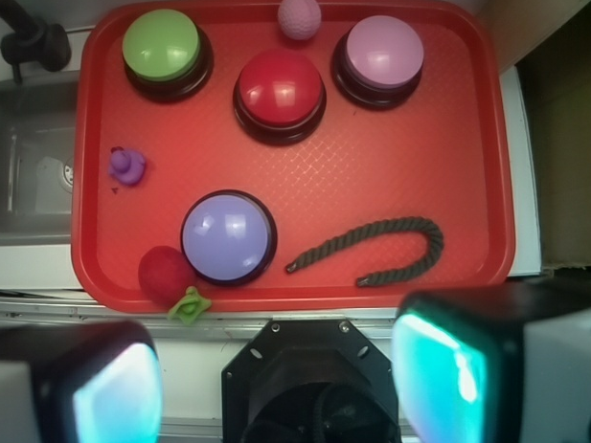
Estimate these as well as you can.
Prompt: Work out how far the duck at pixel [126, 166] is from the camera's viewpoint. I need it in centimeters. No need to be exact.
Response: 27 cm

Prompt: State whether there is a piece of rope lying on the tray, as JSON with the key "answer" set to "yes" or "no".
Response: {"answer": "yes"}

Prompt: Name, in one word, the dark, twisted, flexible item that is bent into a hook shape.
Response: Rope

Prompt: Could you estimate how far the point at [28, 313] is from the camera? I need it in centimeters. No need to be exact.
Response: 26 cm

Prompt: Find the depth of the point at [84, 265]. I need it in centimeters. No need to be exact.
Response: 26 cm

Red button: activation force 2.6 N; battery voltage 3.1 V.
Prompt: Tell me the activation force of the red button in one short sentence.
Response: The red button's activation force is 2.6 N.

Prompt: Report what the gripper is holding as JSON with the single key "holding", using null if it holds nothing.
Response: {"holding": null}

